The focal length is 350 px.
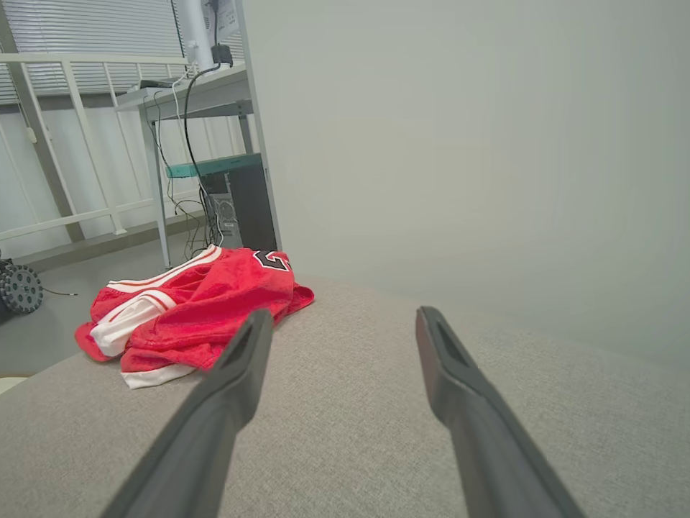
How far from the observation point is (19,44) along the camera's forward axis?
1655 mm

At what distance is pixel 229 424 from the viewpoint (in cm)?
7.2

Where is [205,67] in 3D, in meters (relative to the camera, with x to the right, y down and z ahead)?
(-0.415, -0.568, 1.080)

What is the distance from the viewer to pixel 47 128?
72.74 inches

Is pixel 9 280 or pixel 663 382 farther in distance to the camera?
pixel 9 280

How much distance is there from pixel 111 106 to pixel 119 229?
2.308 feet

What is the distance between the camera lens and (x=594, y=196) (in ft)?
1.73

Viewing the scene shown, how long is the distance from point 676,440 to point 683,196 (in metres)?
0.39

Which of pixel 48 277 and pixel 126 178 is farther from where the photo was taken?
pixel 126 178

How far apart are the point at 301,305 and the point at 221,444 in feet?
1.31

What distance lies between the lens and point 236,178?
4.862 ft

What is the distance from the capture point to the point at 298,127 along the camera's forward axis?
0.86 m

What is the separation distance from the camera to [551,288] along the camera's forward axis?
59.7 centimetres

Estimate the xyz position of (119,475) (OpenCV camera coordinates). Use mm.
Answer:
(-161, 155, 235)

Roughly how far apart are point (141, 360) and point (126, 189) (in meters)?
2.26

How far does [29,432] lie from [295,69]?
2.618 feet

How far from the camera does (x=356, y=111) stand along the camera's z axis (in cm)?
74.9

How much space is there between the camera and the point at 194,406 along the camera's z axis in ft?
0.22

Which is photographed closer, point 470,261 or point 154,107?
point 470,261

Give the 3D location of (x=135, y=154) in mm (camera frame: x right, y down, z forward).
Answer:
(-1283, -640, 2185)

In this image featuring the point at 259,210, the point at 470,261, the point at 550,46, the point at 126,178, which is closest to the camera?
the point at 550,46

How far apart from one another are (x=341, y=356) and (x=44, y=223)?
7.471 ft

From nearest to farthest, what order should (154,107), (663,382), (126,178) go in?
(663,382)
(154,107)
(126,178)
